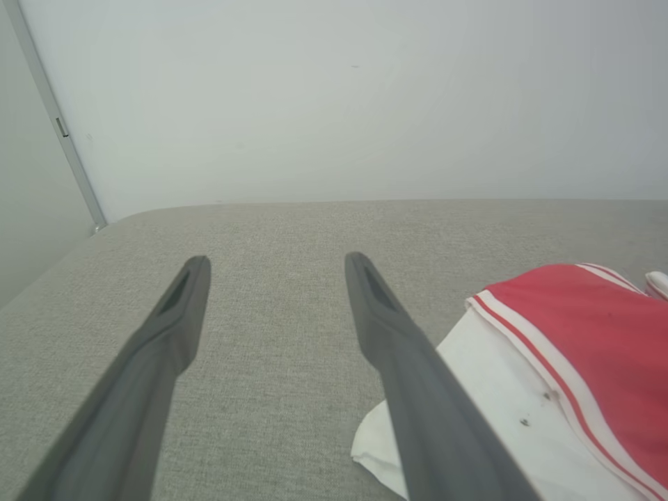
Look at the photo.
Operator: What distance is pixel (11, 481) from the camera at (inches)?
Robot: Approximately 6.8 in.
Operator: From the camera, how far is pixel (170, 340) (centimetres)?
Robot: Maybe 7.5 cm.
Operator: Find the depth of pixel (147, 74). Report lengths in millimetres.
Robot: It's 551 mm away.
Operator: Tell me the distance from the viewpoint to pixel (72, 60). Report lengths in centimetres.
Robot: Close to 53.8 cm.
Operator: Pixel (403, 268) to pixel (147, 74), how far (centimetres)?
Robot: Approximately 55.6 cm.
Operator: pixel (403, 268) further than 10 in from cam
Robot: yes
